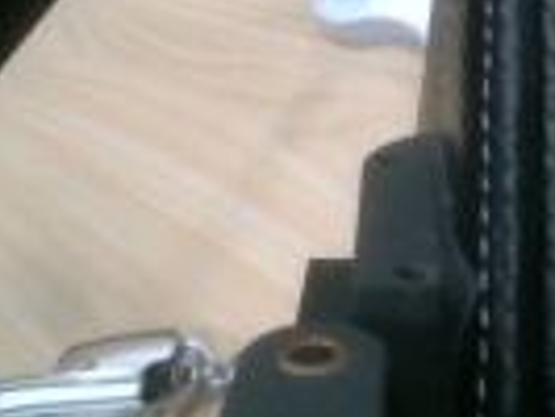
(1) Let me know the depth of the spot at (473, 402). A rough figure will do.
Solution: ~3 inches.
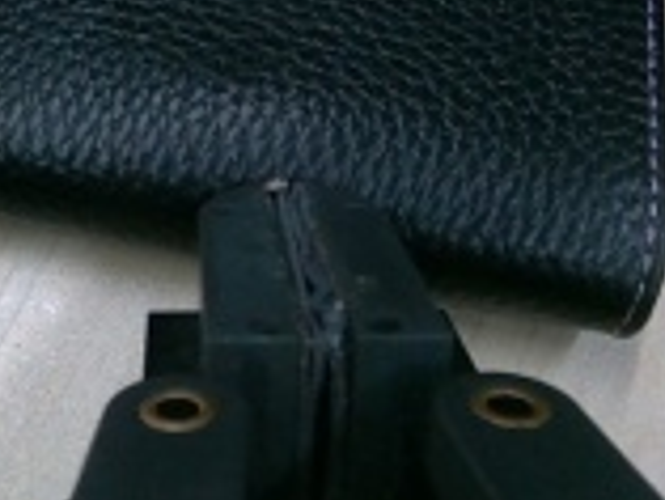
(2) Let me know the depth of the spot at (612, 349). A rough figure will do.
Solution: ~5 inches.
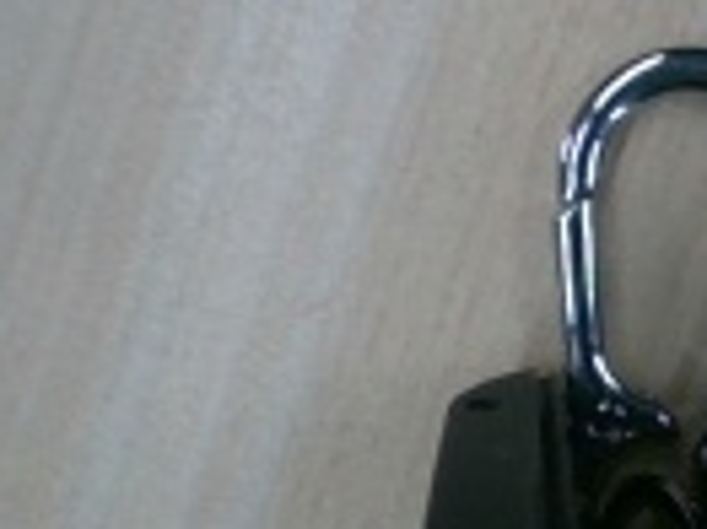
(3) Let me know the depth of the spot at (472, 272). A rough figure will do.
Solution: ~4 inches.
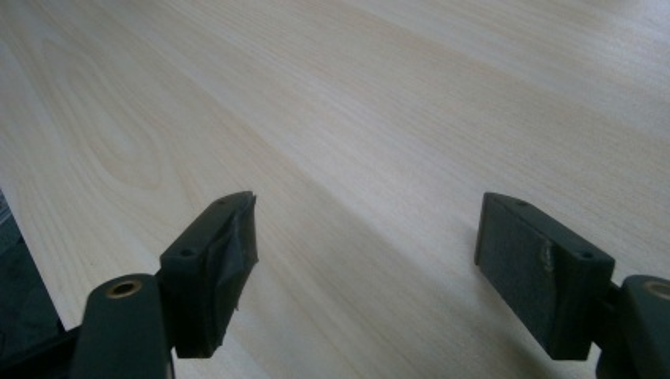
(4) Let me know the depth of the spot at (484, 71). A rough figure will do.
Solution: ~5 inches.
